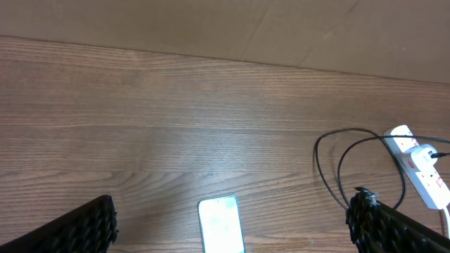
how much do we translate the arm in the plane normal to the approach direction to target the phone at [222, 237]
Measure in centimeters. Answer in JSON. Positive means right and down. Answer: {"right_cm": -0.6, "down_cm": 29.8}
